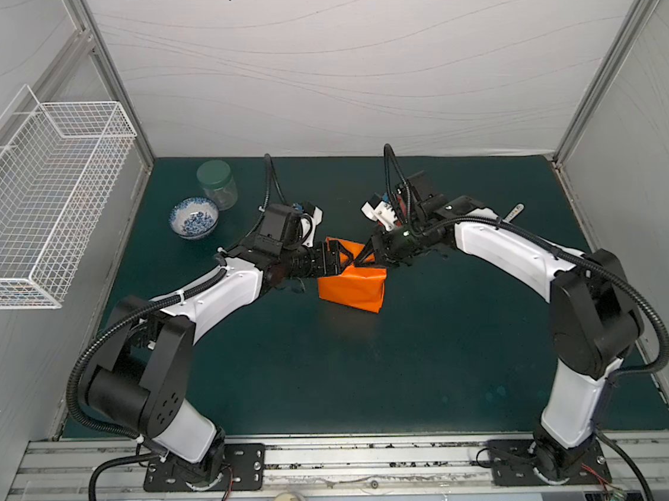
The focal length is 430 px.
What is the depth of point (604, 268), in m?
0.511
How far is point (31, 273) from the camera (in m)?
0.544
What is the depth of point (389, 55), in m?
1.033
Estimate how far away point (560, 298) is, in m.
0.495
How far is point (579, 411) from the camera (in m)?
0.591
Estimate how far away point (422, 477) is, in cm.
74.2
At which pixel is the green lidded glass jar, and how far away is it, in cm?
(215, 177), 105.6 cm
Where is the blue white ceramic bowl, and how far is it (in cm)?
(194, 218), 109.4 cm
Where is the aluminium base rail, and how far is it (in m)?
(42, 466), 0.764 m
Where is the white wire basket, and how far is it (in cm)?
(1, 231), 68.2 cm
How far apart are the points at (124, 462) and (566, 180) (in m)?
1.242
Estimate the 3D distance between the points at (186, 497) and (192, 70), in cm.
87.7
